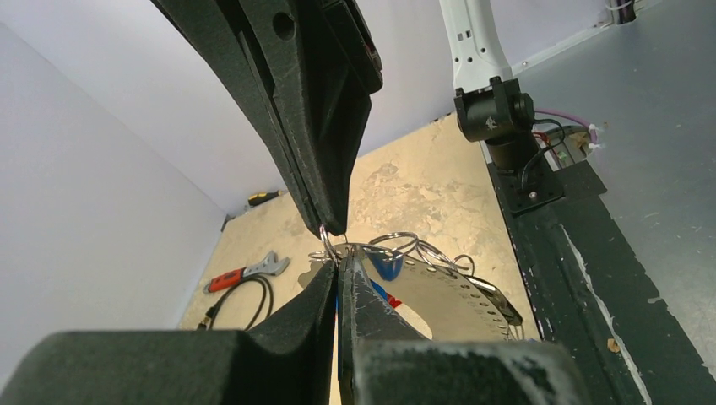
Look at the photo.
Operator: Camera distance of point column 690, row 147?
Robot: Approximately 410 mm.
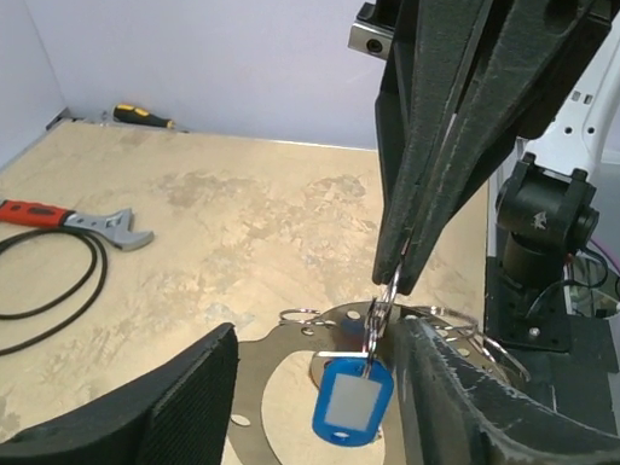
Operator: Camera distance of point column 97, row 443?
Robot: Approximately 67 mm.
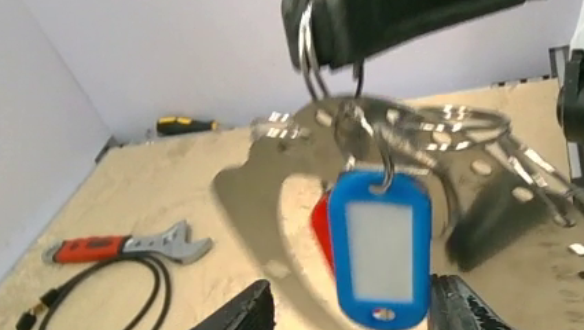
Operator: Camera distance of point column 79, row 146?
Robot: Approximately 1015 mm.
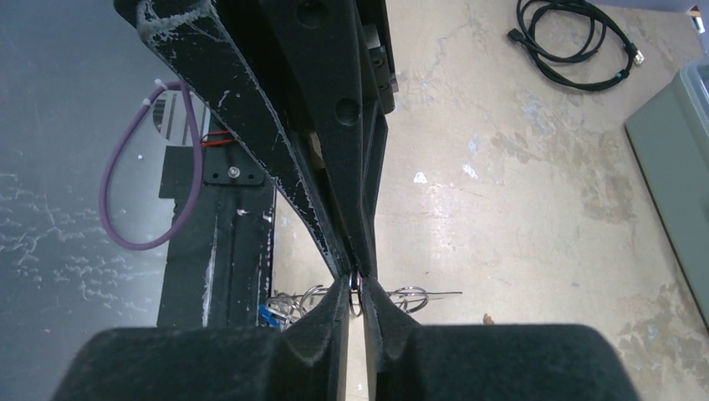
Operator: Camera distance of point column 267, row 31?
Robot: Approximately 105 mm.
